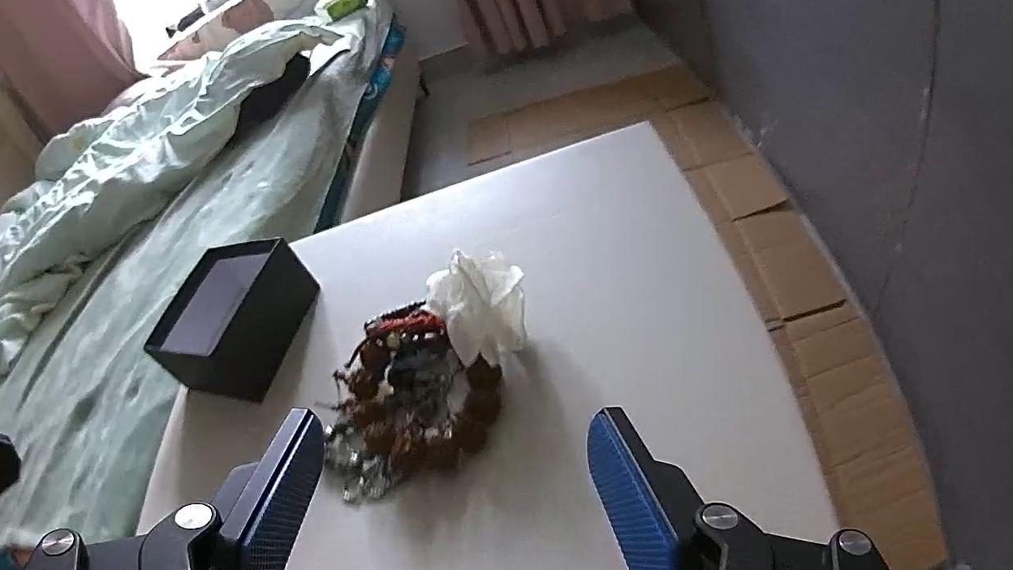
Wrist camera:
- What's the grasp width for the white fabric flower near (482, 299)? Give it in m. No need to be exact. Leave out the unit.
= 0.05
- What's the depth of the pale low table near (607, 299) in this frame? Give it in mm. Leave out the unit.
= 284
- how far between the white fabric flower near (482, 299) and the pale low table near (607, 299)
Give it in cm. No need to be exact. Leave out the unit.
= 8
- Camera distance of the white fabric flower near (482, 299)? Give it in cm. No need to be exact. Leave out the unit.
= 25
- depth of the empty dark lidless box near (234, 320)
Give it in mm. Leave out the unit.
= 327
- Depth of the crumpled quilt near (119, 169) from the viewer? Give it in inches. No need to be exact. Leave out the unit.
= 30
